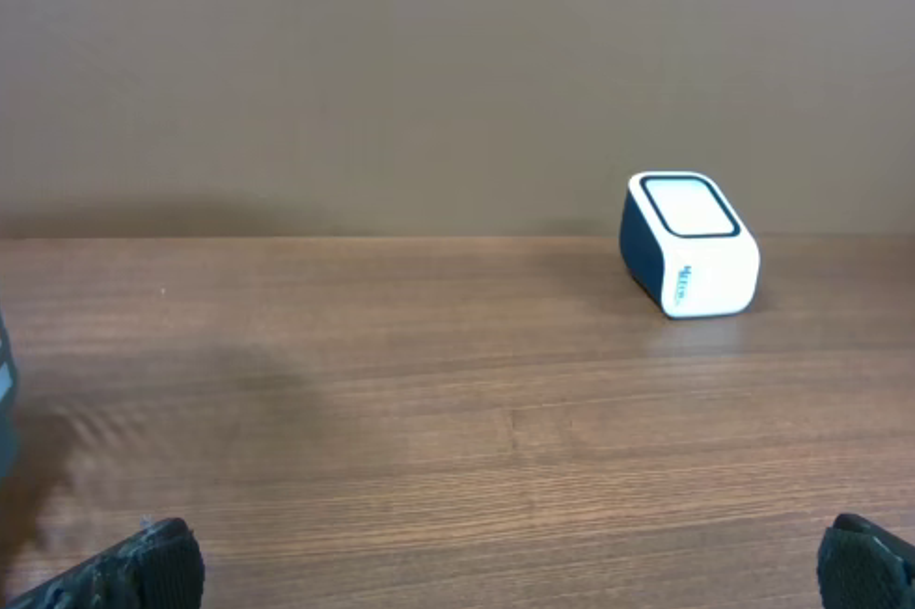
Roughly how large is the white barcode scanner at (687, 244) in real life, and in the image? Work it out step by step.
True size ≈ 11.2 cm
Opposite edges: (621, 244), (755, 244)
Apparent size = 755 - 621 = 134 px
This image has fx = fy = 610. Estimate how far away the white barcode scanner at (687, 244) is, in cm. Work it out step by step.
Distance = focal length · true size / apparent size = 610 · 11.2 / 134 = 51.0 cm
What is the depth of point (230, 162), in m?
0.539
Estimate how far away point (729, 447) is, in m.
0.369
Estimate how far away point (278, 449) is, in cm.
33.8
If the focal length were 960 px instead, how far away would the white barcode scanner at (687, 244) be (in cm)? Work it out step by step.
Distance = focal length · true size / apparent size = 960 · 11.2 / 134 = 80.2 cm
